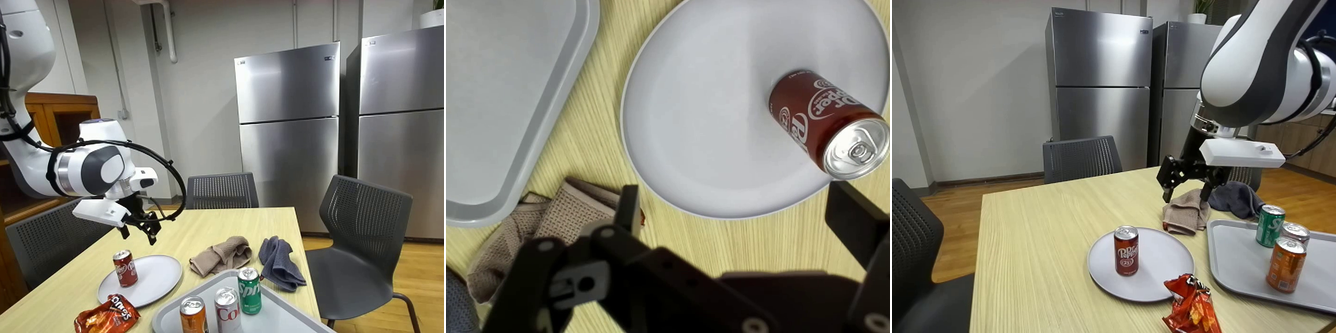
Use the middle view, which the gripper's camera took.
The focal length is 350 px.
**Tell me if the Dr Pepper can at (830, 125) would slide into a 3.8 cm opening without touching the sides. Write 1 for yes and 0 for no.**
0

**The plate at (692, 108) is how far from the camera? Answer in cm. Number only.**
34.0

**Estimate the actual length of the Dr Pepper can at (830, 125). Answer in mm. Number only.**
112

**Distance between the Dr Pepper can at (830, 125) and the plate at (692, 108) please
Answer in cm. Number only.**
12.9

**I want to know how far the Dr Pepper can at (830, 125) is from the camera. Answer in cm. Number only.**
25.5

